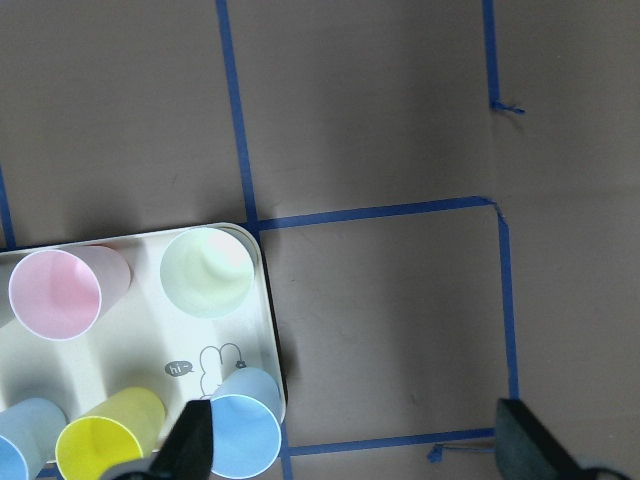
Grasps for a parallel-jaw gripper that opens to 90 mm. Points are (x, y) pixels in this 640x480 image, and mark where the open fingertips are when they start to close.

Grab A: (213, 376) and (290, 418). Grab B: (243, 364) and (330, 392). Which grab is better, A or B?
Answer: A

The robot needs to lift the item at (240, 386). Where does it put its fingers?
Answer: [[224, 369], [293, 410]]

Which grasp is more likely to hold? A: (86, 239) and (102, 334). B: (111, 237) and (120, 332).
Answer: A

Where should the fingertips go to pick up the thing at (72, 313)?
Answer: [[60, 237], [109, 324]]

